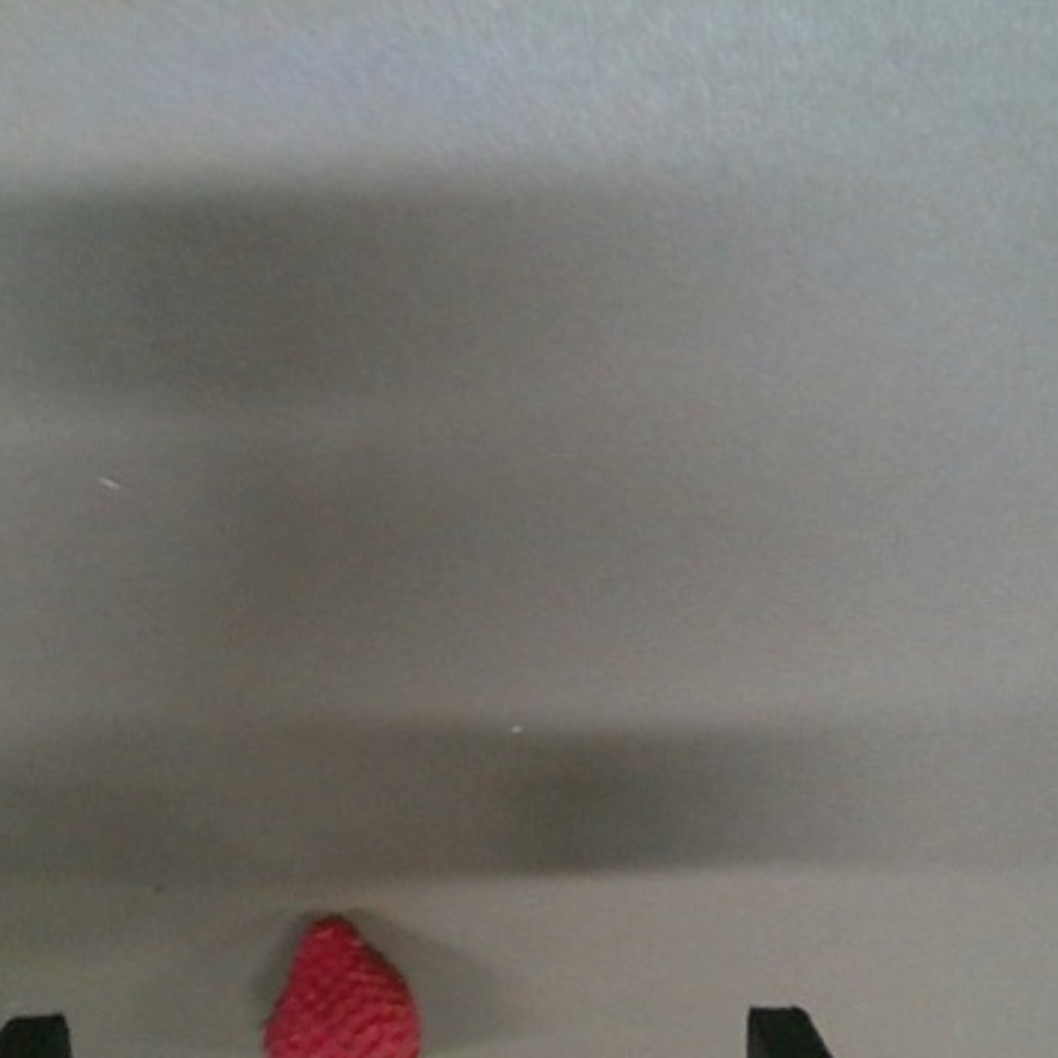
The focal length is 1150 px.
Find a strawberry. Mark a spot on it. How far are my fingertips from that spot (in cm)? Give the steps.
Where the fingertips would meet: at (412, 1029), depth ≈ 16.4 cm
Strawberry: at (342, 1017), depth ≈ 22.0 cm
Ahead = object depth - fingertip depth = 22.0 - 16.4 = 5.6 cm
Right of the fingertips ≈ -1.7 cm
Down from the fingertips ≈ 1.8 cm
Distance = √(ahead² + right² + down²) = √(5.6² + (-1.7)² + 1.8²) = 6.1 cm
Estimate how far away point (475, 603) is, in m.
0.203
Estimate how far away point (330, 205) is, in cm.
17.4
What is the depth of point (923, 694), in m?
0.208
